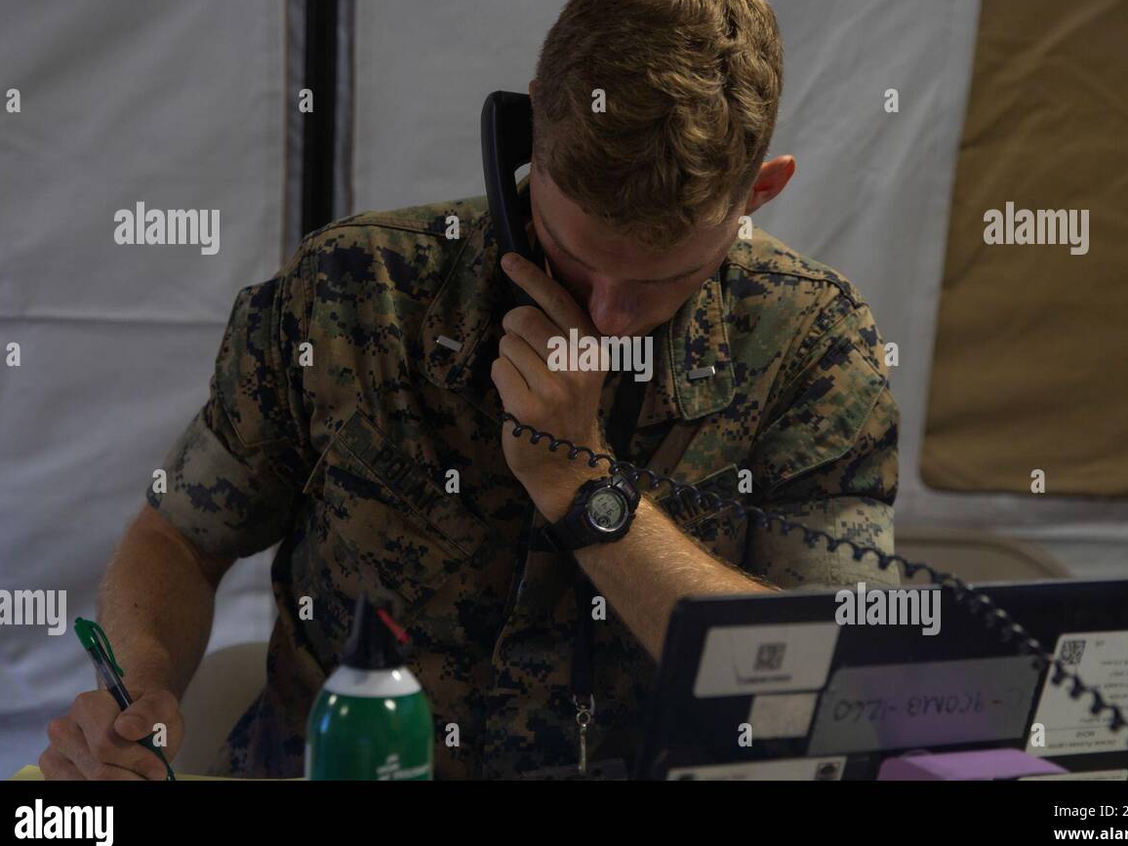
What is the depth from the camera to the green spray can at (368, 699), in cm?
71.4
